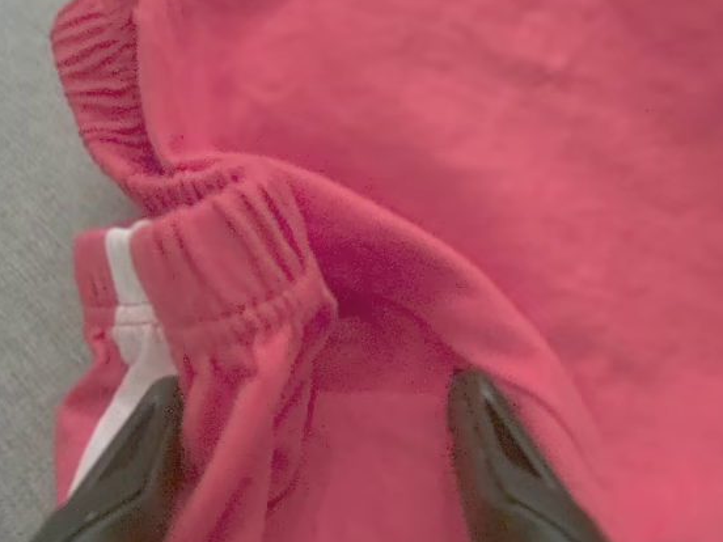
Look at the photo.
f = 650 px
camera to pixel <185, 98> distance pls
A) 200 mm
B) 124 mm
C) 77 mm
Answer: B)
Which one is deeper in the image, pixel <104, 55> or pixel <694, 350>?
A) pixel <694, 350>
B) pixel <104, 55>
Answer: B)
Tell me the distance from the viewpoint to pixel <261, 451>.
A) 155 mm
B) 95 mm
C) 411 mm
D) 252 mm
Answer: B)
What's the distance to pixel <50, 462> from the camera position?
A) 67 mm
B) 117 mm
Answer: B)
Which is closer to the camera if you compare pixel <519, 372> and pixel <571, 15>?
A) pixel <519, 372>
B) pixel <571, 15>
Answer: A)
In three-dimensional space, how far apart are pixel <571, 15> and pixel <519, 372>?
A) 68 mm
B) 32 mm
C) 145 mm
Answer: A)
